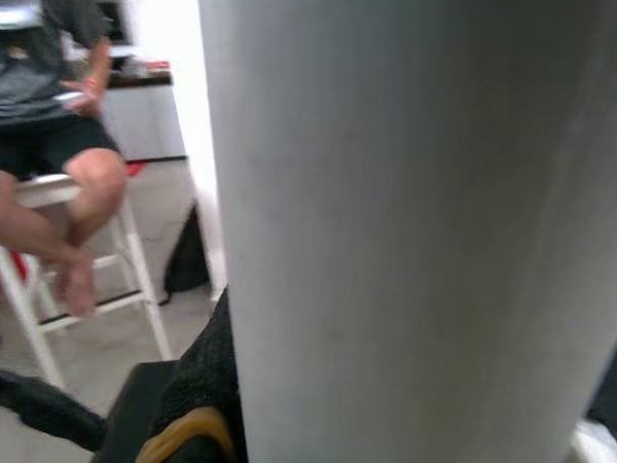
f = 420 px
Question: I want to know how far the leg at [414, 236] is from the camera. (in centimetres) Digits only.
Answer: 4.3

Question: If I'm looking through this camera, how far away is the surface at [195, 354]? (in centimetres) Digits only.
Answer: 6.7

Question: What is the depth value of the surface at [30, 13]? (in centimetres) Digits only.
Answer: 93.5

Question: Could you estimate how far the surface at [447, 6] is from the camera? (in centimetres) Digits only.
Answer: 3.5

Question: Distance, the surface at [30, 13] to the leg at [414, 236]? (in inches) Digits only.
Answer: 47.3

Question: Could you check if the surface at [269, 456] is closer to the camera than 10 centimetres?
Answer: yes

